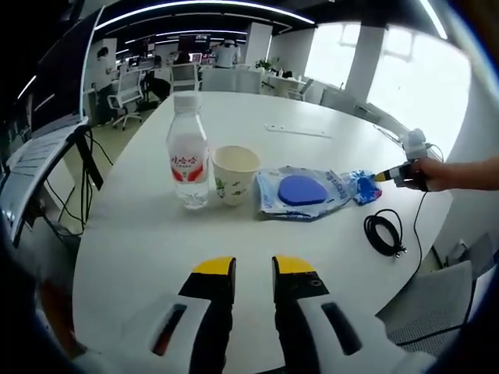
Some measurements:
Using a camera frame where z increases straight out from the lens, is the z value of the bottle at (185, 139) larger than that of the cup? No
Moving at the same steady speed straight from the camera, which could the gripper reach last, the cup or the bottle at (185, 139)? The cup
